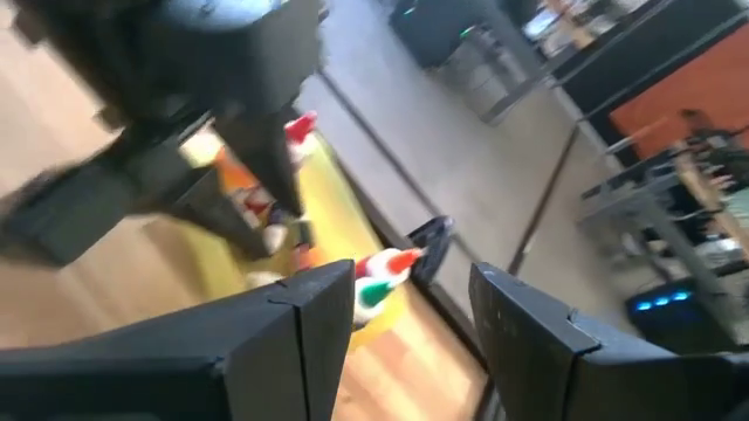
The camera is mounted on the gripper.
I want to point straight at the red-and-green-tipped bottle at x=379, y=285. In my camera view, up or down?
Down

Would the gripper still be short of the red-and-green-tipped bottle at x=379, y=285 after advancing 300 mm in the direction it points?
No

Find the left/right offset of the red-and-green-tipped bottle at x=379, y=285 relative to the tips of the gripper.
Left by 13 mm

